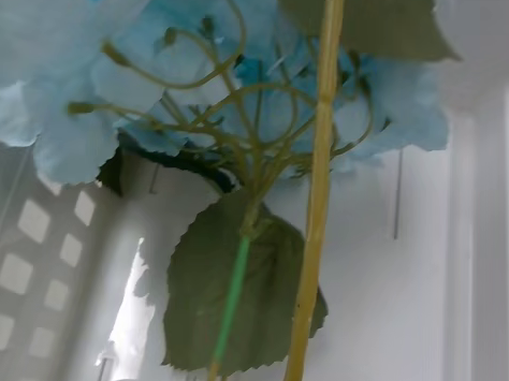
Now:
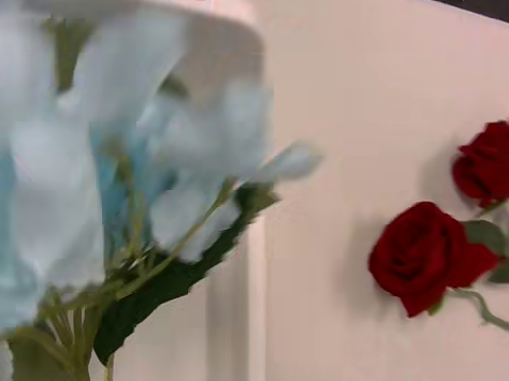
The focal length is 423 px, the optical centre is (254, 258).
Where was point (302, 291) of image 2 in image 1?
out of view
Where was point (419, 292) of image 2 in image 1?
out of view
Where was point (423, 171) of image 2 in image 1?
out of view
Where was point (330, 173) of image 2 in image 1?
out of view
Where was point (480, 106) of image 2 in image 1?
out of view
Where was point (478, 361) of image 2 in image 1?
out of view
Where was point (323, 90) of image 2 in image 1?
out of view
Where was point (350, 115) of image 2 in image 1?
out of view
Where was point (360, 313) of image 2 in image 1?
out of view
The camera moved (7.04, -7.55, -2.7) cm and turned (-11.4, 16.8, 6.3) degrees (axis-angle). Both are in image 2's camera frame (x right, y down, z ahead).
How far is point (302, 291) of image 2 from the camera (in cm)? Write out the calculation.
In image 1: out of view, so can't triangulate
Estimated depth: about 34.6 cm
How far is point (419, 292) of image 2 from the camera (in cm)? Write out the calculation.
In image 1: out of view, so can't triangulate
Estimated depth: about 32.8 cm
